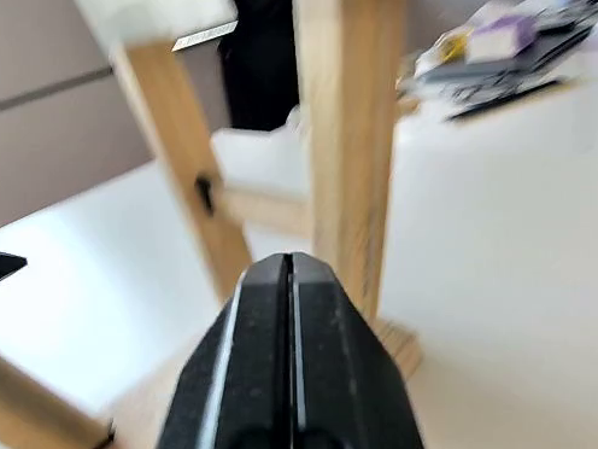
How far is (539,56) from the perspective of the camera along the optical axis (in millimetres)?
682

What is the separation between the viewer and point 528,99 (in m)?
0.560

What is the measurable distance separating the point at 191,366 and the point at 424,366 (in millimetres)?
208

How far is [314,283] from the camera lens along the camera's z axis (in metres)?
0.074

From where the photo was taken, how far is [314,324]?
0.065m

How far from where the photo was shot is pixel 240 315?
6.8cm

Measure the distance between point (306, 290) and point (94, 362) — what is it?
320mm

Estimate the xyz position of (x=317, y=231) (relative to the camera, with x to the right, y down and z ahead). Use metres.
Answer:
(0.008, 0.003, 0.149)

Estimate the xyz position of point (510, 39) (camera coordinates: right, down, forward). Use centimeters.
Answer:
(39.8, -34.7, 70.6)

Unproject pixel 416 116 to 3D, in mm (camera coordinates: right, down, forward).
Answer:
(200, -183, 632)

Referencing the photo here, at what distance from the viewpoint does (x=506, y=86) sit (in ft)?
2.062

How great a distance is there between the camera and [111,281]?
0.433 metres

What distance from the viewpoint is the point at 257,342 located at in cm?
6.3

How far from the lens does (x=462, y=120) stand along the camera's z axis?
1.853 ft
